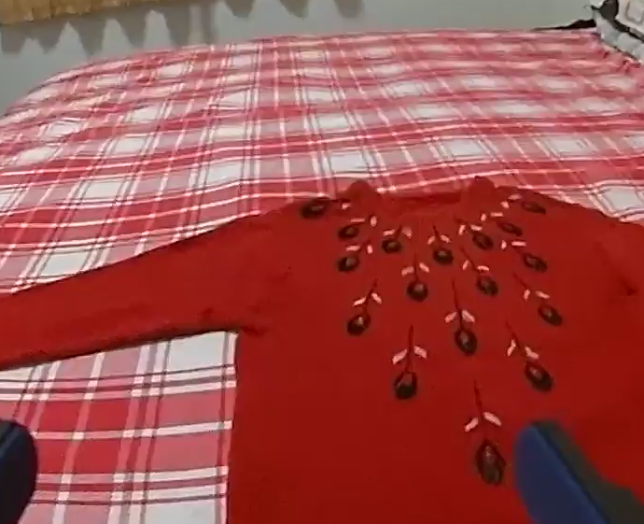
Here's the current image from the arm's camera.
How far into the scene is the spot at (344, 465), counting from the camera? In inches, please.

13.1 inches.

I wonder if the spot at (51, 502) is further away from the camera than the spot at (389, 397).

Nope.

Could you estimate how far the spot at (469, 462) is from the camera? In inches, please.

12.8 inches.

Compute the depth of the spot at (515, 428) in camera coordinates. In inches, please.

13.6 inches.

